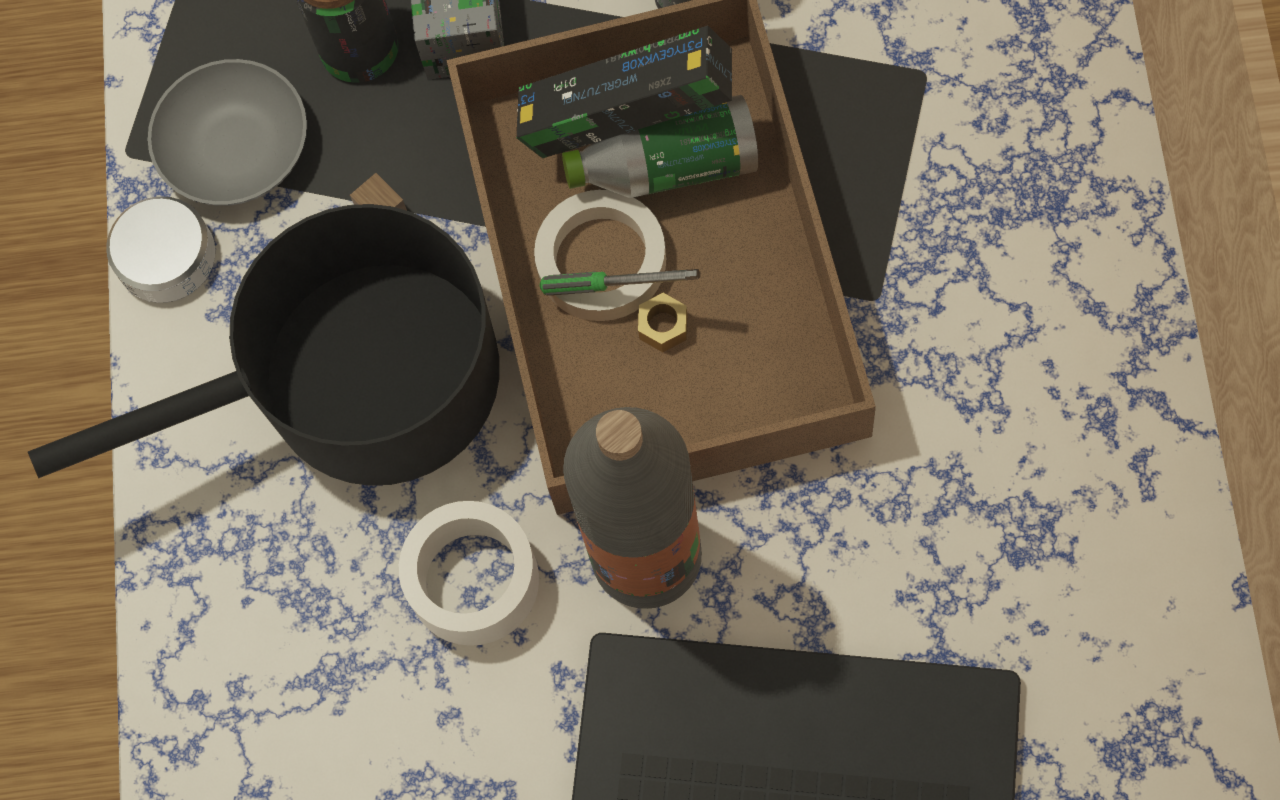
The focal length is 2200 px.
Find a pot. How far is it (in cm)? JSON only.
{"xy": [344, 351], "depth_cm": 181.5}
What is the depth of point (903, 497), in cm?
174.9
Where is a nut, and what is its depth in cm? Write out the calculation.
Position in the image: (656, 308)
Opposite edges: (662, 293), (662, 351)
Apparent span = 351 − 293 = 58 px
Physical span ≈ 4.9 cm
Distance from the camera = focal length × physical span / apparent span = 2200 × 4.9 / 58 = 185.9 cm
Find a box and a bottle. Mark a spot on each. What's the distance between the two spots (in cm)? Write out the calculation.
Box: pixel (625, 92), depth ≈ 173.5 cm
Bottle: pixel (670, 153), depth ≈ 177.5 cm
Offset across the image ≈ 5.6 cm
Depth offset = 177.5 − 173.5 = 4.0 cm
Straight-line distance = √(offset across the image² + depth offset²) = √(5.6² + 4.0²) = 6.9 cm
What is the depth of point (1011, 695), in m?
1.680
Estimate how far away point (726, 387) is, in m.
1.784
